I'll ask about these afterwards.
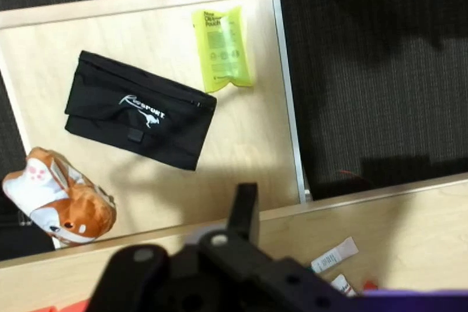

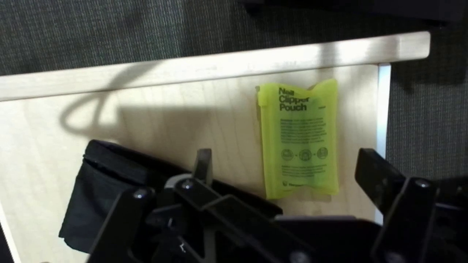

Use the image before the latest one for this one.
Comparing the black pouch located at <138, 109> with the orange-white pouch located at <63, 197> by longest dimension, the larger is the black pouch.
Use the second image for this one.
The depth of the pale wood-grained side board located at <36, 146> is 22 centimetres.
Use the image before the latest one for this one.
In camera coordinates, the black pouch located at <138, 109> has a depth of 53 centimetres.
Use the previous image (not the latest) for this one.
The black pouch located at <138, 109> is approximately 10 centimetres in width.
